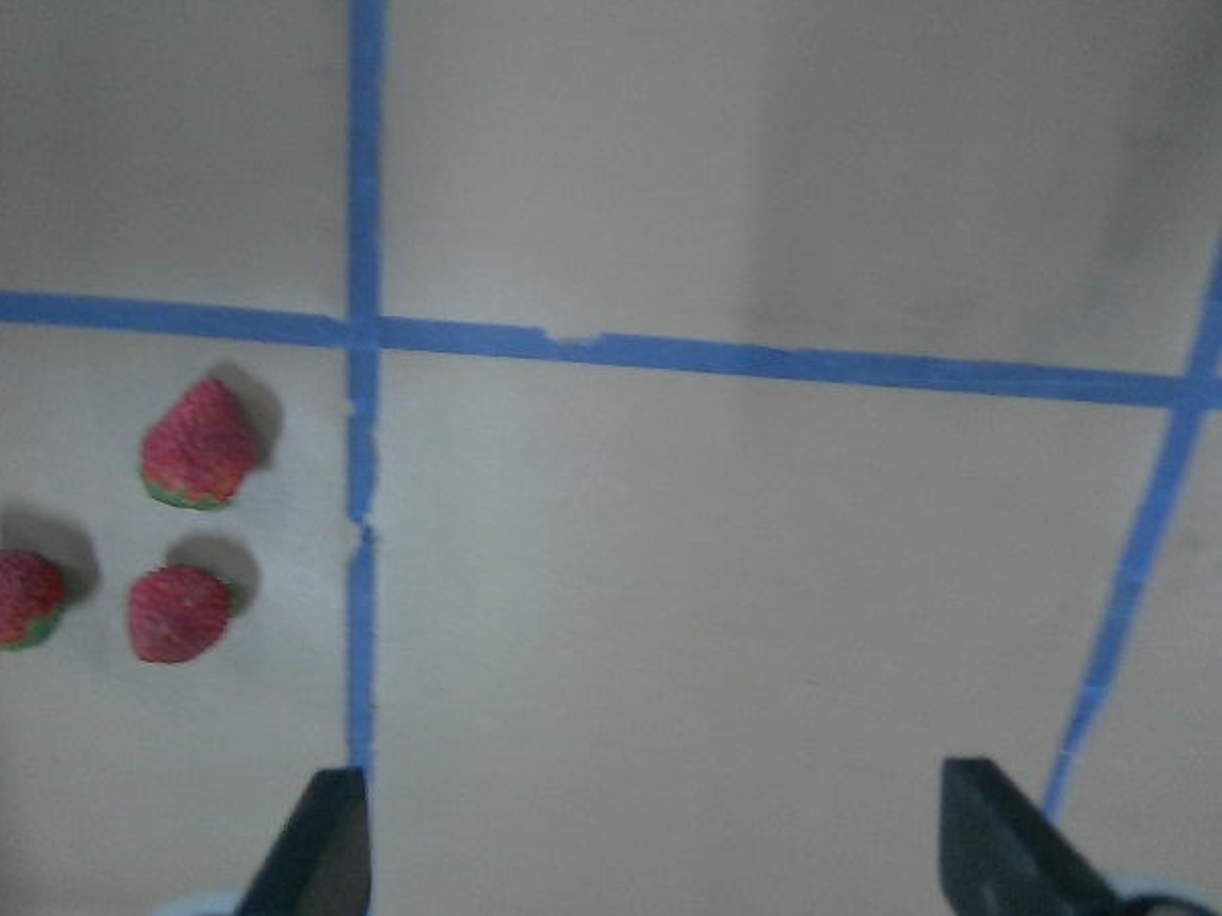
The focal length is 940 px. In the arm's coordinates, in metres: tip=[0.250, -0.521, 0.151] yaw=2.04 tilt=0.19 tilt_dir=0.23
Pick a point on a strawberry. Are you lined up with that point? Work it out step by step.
Strawberry: pixel (3, 594)
Spot straight below the gripper: (638, 488)
Gap right in the picture ≈ -0.208 m
Gap up in the picture ≈ -0.028 m
Picture right, in the arm's axes = (cos(yaw), sin(yaw)) = (cos(2.04), sin(2.04)) = (-0.452, 0.892)
Picture up, in the arm's axes = (-sin(yaw), cos(yaw)) = (-0.892, -0.452)
Move = gap right × picture right + gap up × picture up = -0.208 × (-0.452, 0.892) + (-0.028) × (-0.892, -0.452) = (0.119, -0.173) m
Goal = tip + move = (0.250, -0.521) + (0.119, -0.173) = (0.369, -0.694) m
Length of the move = √(0.119² + (-0.173)²) = 0.210 m
Lined up (within 0.02 m)? 0.210 ≥ 0.02, so no
